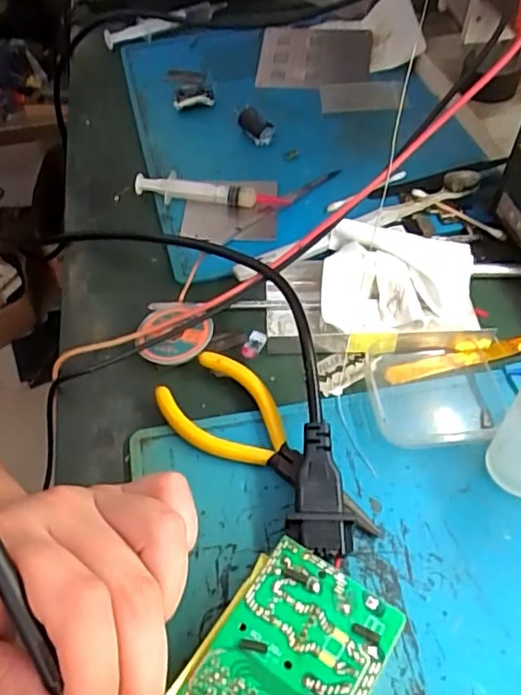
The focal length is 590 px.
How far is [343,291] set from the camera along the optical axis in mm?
370

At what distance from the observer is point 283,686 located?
218 mm

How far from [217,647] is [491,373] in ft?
0.67

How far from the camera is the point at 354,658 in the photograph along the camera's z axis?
22.5 cm

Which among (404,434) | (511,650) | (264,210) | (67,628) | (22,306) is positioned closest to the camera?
(67,628)

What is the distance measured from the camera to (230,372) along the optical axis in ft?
1.08

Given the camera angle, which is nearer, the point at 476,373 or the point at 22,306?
the point at 476,373

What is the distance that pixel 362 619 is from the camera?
0.23m

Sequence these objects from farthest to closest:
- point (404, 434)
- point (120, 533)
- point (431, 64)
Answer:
point (431, 64) > point (404, 434) > point (120, 533)

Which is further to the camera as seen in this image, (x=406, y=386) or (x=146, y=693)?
(x=406, y=386)

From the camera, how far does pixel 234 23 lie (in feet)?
1.97

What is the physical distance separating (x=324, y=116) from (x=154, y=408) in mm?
308

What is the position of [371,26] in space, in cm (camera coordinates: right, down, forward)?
(10.0, -29.4, 55.4)

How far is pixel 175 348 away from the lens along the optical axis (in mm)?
335

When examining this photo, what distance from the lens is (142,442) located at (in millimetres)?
309

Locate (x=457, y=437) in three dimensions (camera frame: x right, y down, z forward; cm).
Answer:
(10.0, 4.6, 31.0)

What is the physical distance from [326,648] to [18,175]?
1483 mm

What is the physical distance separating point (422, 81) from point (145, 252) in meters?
0.29

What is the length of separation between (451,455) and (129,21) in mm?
537

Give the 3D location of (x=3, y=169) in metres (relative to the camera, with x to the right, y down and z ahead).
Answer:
(-0.649, -0.448, 1.450)

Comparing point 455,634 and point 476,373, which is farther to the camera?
point 476,373

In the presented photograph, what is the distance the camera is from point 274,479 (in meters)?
0.30

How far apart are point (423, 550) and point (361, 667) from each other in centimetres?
6.9
